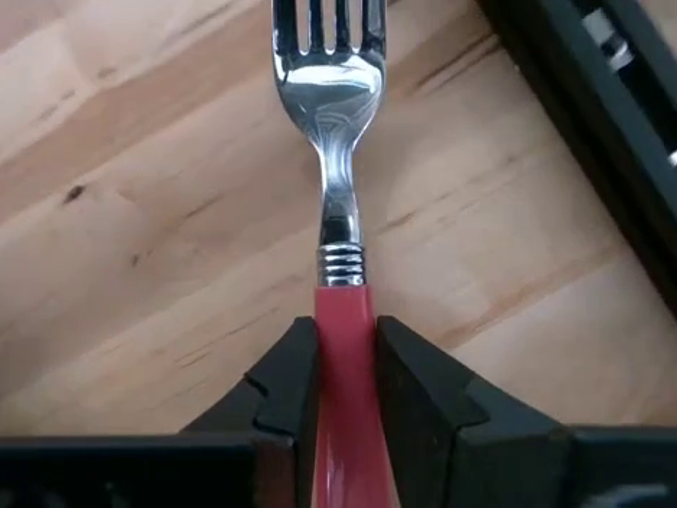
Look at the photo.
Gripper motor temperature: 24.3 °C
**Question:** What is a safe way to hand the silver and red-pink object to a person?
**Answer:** Handle first, prongs away from them.

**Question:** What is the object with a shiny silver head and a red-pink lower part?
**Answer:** It is a fork.

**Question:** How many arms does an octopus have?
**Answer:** An octopus has eight arms.

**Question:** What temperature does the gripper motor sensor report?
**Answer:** The gripper motor temperature is 24.3 °C.

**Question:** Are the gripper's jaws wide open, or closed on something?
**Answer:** Closed on something.

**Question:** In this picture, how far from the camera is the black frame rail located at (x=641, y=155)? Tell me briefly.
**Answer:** Close to 11.1 cm.

